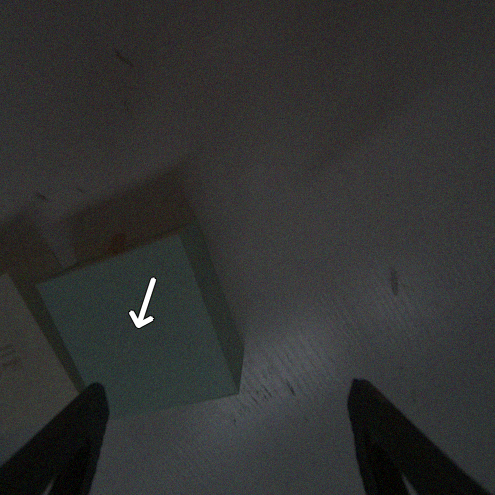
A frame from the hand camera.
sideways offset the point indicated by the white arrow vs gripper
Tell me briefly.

From here, 4.5 cm to the left.

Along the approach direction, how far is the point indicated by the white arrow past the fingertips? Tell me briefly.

5.4 cm.

